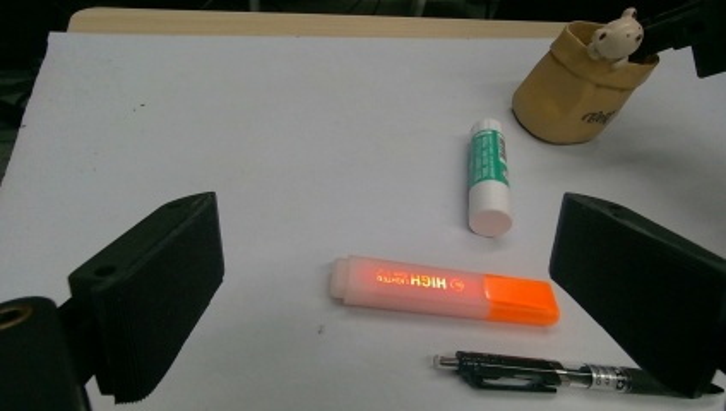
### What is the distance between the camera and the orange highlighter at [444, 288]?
It's roughly 19.1 centimetres from the lens.

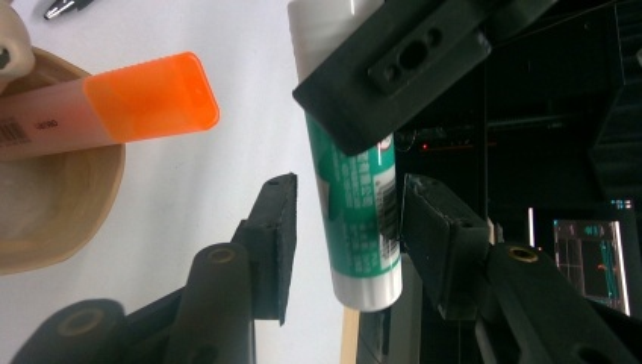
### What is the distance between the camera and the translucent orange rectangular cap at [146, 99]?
It's roughly 10.1 centimetres from the lens.

